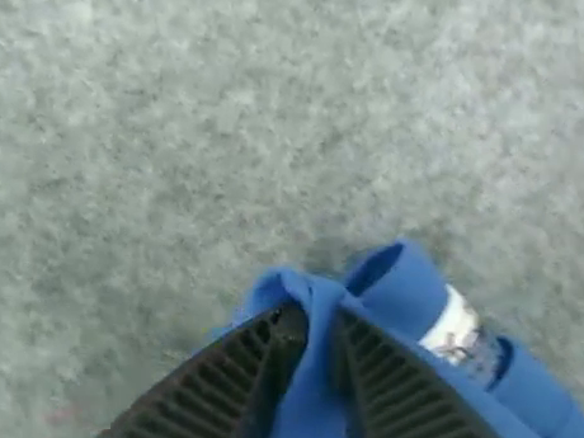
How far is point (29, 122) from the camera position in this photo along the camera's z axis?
0.142 m

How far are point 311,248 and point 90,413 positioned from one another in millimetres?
75

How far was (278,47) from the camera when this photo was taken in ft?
0.443

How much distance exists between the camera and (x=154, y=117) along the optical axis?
0.140m

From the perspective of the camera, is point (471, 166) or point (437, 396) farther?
point (471, 166)

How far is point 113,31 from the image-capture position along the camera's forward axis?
5.35 inches

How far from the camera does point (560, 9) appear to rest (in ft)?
0.427

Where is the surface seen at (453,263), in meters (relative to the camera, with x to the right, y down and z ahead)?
(0.042, 0.011, 0.145)

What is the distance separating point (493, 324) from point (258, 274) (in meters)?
0.063

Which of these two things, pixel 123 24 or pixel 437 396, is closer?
pixel 437 396

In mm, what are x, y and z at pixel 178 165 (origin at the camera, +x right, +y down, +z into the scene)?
(-27, -13, 142)

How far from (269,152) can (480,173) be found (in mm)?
53

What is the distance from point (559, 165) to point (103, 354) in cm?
12.7

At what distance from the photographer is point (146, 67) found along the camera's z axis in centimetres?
13.7

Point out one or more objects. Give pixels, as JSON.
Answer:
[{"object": "blue shirt", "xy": [410, 290]}]

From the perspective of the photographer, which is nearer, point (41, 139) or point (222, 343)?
point (222, 343)

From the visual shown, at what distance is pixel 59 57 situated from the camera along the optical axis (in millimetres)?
138

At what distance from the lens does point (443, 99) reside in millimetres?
136
